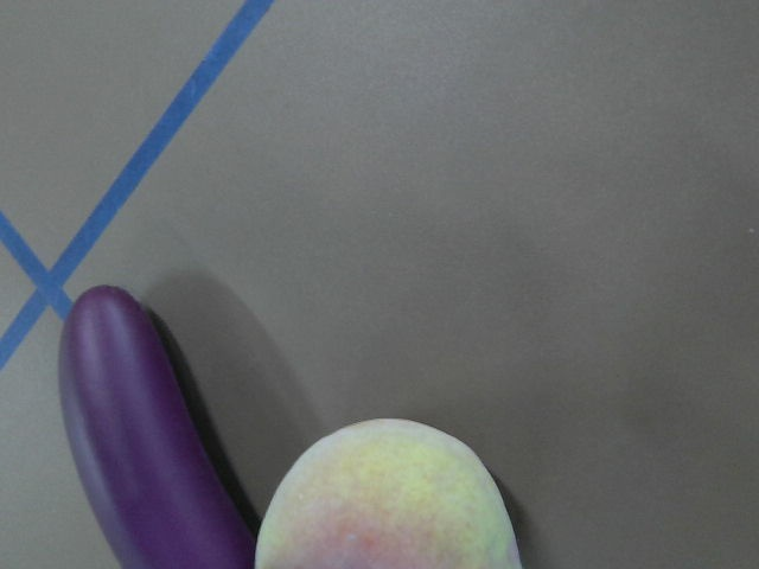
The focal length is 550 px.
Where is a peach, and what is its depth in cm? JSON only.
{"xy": [388, 492], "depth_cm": 13.9}
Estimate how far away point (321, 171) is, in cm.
19.8
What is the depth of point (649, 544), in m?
0.166
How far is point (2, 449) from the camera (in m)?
0.251
